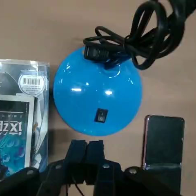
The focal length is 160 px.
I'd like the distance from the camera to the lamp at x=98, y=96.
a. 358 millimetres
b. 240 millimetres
b
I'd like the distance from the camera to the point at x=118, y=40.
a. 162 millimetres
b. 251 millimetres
a
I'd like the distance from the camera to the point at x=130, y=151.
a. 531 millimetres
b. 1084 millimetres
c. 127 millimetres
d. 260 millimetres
d
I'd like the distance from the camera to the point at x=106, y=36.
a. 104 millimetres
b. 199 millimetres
b
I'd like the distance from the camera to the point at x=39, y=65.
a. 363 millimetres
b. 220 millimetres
b
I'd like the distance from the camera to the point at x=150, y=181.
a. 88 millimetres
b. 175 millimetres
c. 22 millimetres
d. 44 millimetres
a
